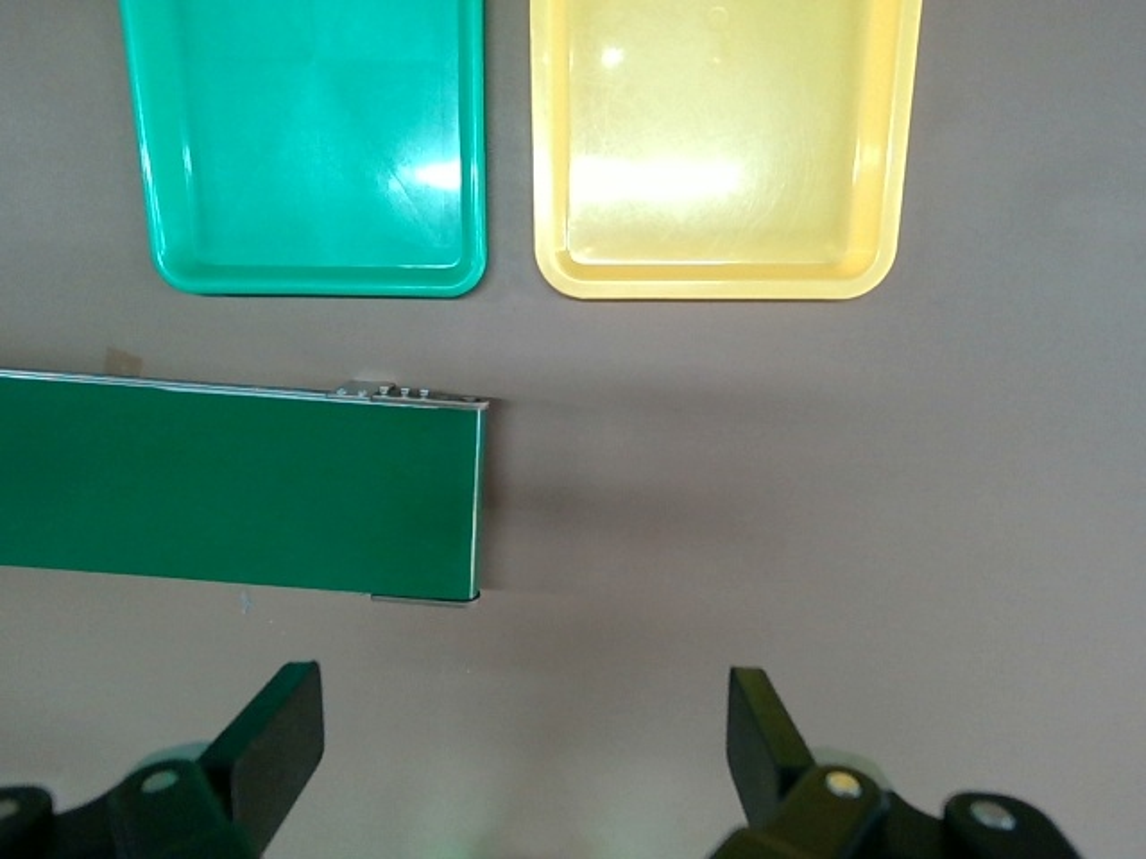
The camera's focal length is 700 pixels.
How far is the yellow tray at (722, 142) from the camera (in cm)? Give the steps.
True size ~ 26.4 cm
Edge pixels: (536, 149), (905, 149)
Size in the image = 905 - 536 = 369 px
Distance from the camera = focal length * true size / size in the image = 700 * 26.4 / 369 = 50.1 cm
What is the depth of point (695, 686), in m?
0.614
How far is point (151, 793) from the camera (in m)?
0.102
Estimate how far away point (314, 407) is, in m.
0.495
